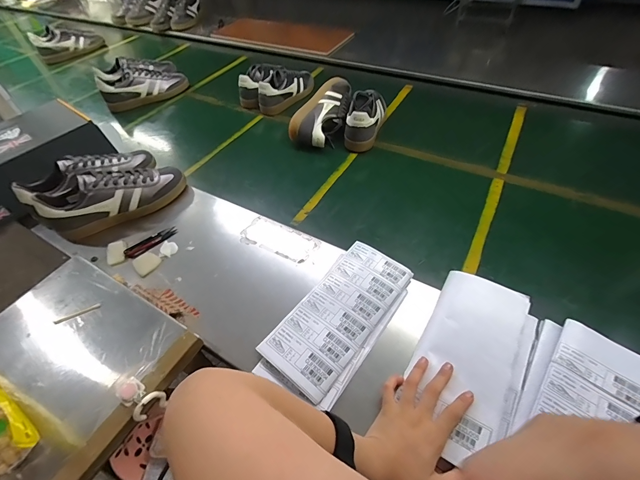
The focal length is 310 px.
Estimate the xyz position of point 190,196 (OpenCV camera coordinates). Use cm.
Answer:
(-30.0, -10.2, 72.4)

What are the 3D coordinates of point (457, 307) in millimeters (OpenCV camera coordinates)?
(211, 104, 477)

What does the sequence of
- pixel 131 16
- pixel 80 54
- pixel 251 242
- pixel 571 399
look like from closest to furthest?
1. pixel 571 399
2. pixel 251 242
3. pixel 80 54
4. pixel 131 16

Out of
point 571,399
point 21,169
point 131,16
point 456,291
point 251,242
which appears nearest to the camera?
point 571,399

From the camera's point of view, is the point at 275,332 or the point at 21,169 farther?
the point at 21,169

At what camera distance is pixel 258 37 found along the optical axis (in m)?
1.459

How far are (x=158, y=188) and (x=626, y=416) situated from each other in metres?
0.850

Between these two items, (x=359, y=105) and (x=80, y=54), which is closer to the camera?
(x=359, y=105)

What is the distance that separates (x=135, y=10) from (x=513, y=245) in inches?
77.88

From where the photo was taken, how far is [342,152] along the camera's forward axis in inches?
32.74

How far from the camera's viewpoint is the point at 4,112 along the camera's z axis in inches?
37.10

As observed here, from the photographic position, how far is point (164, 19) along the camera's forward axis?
4.835 feet

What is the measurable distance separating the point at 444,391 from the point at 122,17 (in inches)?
82.67

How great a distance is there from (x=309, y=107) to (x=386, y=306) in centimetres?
57.7

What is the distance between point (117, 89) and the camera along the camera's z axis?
100.4 centimetres

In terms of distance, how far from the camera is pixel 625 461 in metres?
0.101

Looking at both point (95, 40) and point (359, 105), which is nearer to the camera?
point (359, 105)

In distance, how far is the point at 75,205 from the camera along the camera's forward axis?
2.007 feet

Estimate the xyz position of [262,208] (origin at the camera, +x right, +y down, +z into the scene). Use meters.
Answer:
(-0.131, -0.072, 0.713)

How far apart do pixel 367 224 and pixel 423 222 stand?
11.7 cm

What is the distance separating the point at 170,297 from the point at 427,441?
44.9cm

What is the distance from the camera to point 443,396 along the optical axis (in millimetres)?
401

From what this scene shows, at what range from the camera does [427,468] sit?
1.115ft
